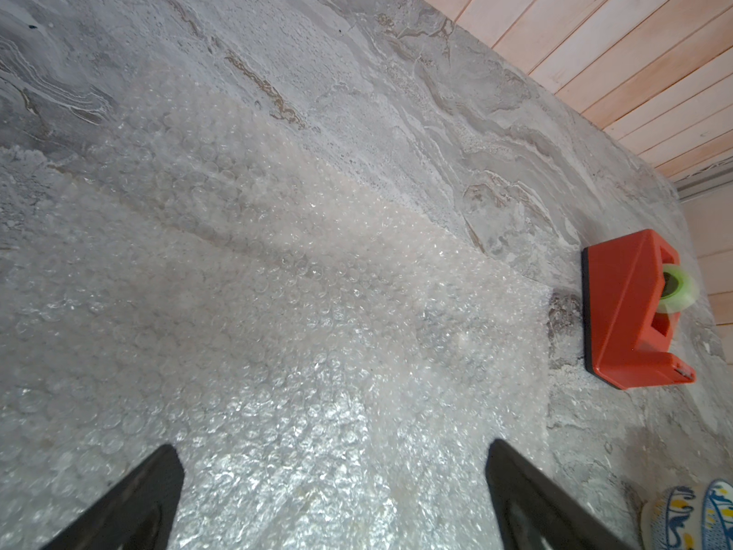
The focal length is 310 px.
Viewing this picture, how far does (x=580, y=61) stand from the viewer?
470 millimetres

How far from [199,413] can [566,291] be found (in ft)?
1.253

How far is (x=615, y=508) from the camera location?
31.9cm

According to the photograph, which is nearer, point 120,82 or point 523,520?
point 523,520

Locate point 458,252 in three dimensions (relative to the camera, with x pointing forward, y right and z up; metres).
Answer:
(0.296, 0.083, 0.019)

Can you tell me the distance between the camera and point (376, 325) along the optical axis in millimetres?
228

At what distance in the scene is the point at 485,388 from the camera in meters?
0.268

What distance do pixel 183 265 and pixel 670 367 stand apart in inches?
16.37

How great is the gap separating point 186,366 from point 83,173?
11.5 cm

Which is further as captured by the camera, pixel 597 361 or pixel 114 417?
pixel 597 361

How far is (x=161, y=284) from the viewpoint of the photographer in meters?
0.161

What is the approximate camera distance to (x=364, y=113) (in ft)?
0.912

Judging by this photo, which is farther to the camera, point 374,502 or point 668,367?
point 668,367

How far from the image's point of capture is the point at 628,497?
13.18 inches

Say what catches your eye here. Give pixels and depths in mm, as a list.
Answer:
- bubble wrap (264, 305): 189 mm

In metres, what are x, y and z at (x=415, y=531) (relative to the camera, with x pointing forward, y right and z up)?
(0.202, 0.031, -0.157)

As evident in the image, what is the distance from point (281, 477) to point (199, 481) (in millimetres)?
44

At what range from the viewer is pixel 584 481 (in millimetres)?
305
